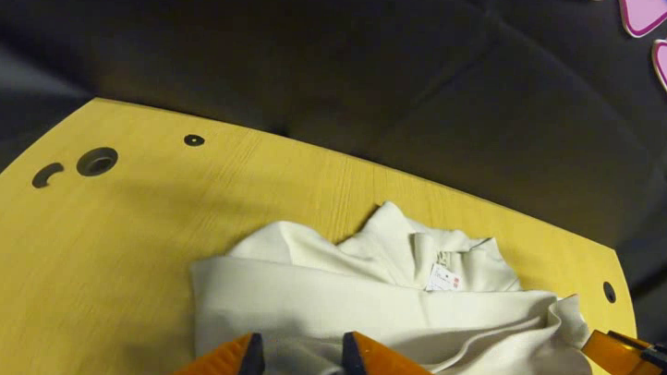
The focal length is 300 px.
How far back from the lens is the wooden table seen at (66, 257)? Reply in plain English. Answer: The camera depth at the wooden table seen at (66, 257) is 17.9 cm.
I'd like to know which is nearer the camera: the cream garment seen at (399, 321) or pixel (445, 142). Reply in plain English. Answer: Comparing the cream garment seen at (399, 321) with pixel (445, 142), the nearer to the camera is the cream garment seen at (399, 321).
Of pixel (186, 98) and pixel (209, 36), which one is farther from the camera? Reply in plain English. Answer: Between pixel (209, 36) and pixel (186, 98), the object deeper in the scene is pixel (186, 98).
Pick the farther one: pixel (113, 267) or pixel (215, 105). Reply in plain English. Answer: Comparing pixel (113, 267) with pixel (215, 105), the object at greater depth is pixel (215, 105).
depth from camera for pixel (481, 18)
Reply in plain English. Answer: Looking through the camera, pixel (481, 18) is about 18.1 cm away.
What's the distance to pixel (345, 17) from the camera position? Reply in plain English. Answer: The camera depth at pixel (345, 17) is 21.1 cm.
